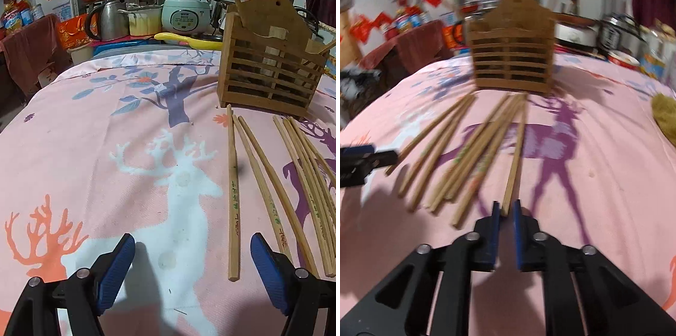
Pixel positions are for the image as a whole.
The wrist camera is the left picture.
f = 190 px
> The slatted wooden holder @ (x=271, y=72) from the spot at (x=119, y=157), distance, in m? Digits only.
0.218
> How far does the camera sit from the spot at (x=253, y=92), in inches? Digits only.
8.8
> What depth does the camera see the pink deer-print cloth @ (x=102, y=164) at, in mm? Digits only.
172
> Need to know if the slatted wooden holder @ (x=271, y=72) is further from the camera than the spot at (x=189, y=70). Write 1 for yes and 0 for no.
0
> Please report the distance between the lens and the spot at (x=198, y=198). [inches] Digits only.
5.7
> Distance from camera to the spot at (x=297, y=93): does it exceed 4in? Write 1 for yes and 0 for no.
1
